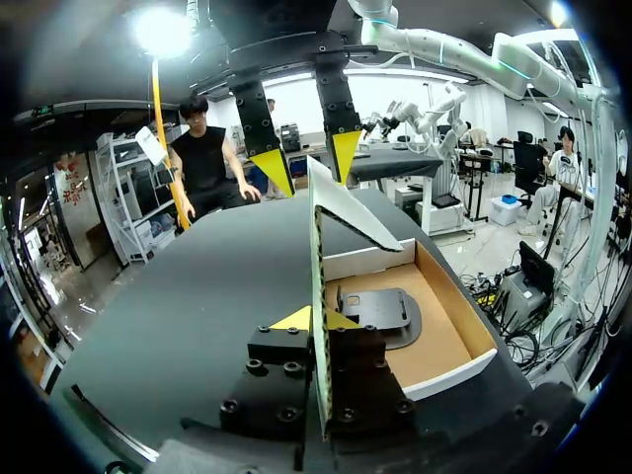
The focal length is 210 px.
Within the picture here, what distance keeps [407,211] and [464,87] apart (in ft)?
15.740

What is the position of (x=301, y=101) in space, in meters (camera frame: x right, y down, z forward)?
(-0.360, -2.944, 4.017)

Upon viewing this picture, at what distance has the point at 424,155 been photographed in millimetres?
1378

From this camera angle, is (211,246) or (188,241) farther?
(188,241)

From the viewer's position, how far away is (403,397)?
47 millimetres

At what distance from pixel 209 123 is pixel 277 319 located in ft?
16.613

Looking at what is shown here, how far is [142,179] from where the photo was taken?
87.88 inches

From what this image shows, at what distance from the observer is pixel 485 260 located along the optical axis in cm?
128.8

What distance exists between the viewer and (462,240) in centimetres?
159.9

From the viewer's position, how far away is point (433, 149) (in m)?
1.642

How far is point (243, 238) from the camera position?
472 mm

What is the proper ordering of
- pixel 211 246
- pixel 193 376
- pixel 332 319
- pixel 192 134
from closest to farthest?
pixel 332 319, pixel 193 376, pixel 211 246, pixel 192 134

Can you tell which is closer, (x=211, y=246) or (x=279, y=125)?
(x=211, y=246)

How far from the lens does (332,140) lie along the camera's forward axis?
125 mm

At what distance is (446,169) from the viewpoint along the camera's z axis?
1.618 metres

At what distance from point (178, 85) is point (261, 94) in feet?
16.069

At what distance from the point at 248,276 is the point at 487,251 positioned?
191.4 centimetres

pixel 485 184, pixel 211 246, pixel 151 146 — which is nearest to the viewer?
pixel 211 246

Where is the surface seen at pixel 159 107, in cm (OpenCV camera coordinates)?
(-86.1, -68.2, 73.1)

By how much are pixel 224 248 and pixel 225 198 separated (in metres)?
1.096

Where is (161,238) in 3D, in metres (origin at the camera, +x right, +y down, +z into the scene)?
(-2.234, 0.088, 2.379)

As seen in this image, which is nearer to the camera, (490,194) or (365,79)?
(490,194)

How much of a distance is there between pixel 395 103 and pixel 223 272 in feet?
7.729
